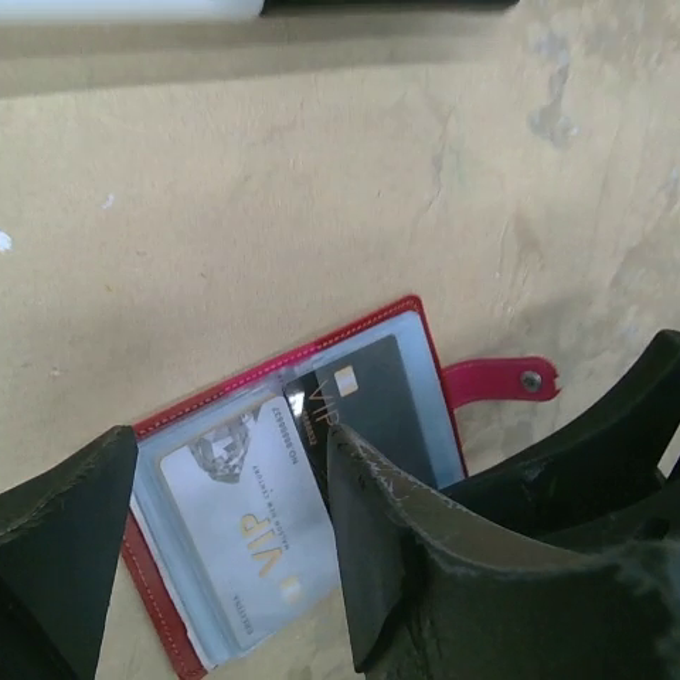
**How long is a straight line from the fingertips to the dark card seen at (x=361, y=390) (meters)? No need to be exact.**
About 0.10 meters.

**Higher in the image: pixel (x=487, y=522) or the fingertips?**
The fingertips.

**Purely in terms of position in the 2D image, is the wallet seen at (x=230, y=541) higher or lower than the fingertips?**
Lower.

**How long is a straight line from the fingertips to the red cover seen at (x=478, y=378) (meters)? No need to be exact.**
About 0.15 meters.

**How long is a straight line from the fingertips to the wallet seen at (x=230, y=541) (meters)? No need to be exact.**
About 0.08 meters.

